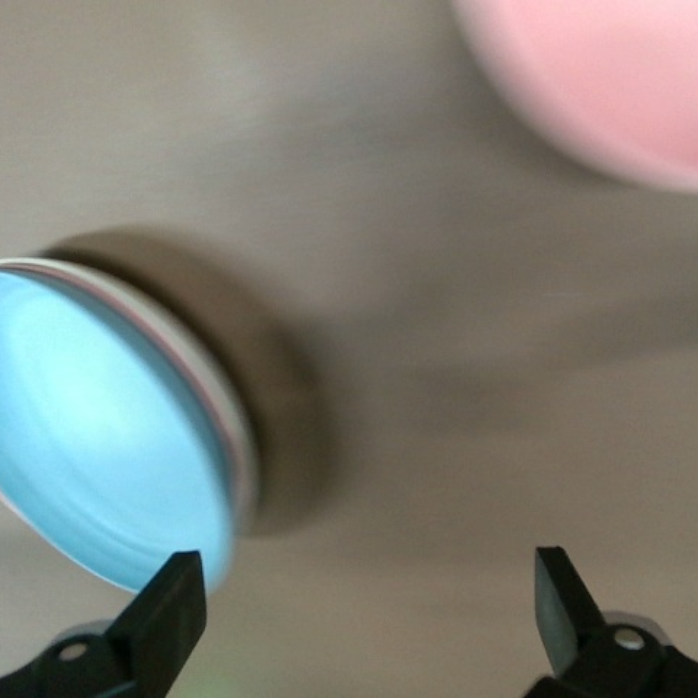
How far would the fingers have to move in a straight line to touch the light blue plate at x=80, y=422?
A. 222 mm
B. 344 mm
A
